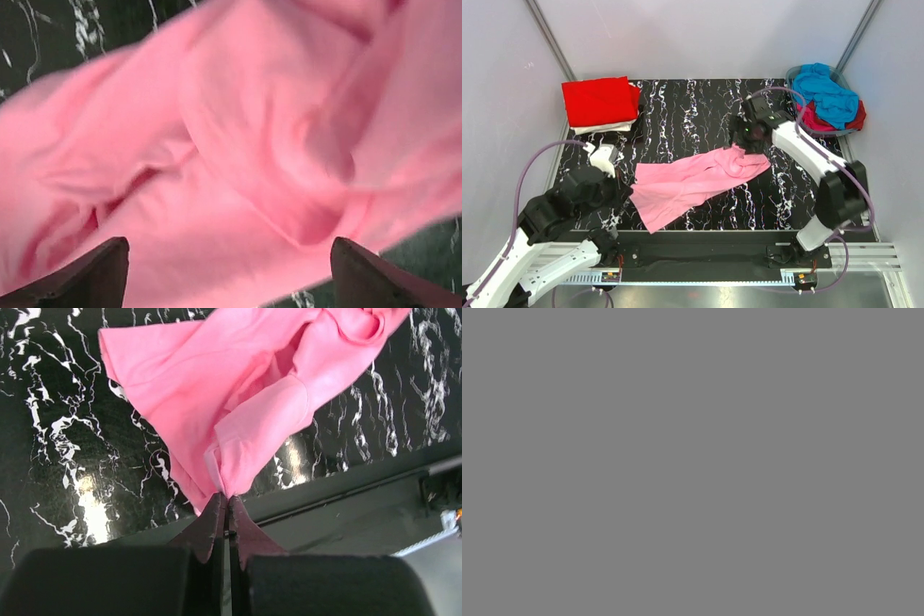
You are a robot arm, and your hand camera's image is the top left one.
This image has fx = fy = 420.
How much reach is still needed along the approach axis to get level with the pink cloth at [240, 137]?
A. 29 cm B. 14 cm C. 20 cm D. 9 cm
D. 9 cm
